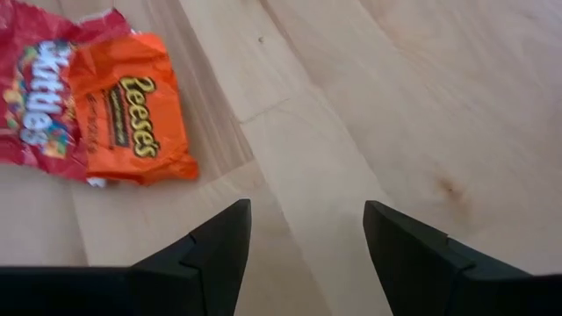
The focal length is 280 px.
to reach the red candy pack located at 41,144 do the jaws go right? No
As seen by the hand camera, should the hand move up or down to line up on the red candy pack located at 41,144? The gripper should go up.
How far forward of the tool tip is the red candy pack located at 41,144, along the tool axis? 32 mm ahead.
